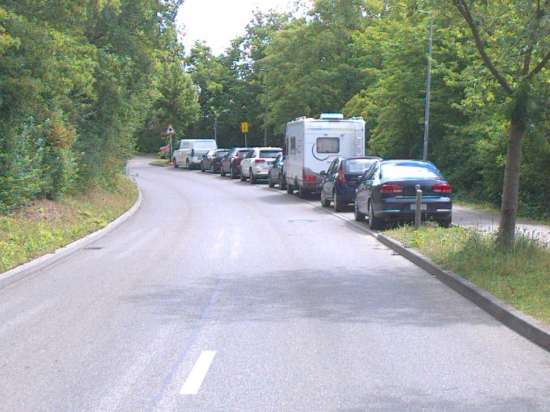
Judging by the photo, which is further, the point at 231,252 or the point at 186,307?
the point at 231,252

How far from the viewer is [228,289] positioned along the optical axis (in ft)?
39.7

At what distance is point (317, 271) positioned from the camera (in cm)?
1399

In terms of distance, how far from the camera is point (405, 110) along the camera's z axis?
39.2m

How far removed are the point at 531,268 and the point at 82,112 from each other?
55.6ft

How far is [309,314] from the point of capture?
1009 cm

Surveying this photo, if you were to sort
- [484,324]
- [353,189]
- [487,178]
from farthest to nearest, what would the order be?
[487,178]
[353,189]
[484,324]

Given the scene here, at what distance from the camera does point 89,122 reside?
29.8m

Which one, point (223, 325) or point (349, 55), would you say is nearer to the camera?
point (223, 325)

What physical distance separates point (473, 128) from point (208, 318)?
897 inches

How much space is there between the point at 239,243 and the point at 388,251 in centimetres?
340

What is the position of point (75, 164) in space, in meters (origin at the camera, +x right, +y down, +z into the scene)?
(-5.45, -1.11, 27.31)

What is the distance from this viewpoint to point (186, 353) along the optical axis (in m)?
8.16

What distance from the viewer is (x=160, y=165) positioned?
240ft

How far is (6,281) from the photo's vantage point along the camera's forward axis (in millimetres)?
12127

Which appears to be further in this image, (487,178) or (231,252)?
(487,178)

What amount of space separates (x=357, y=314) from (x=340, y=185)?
17976 mm

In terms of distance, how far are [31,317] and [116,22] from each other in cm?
1935

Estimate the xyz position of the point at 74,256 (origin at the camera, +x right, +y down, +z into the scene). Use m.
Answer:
(-3.28, 0.78, 16.37)

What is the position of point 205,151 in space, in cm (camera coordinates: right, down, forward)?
(-463, -344, 6601)

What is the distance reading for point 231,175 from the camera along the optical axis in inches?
2168

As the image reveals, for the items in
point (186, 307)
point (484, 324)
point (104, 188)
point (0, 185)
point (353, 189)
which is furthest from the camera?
point (104, 188)

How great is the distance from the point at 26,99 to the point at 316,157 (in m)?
16.3
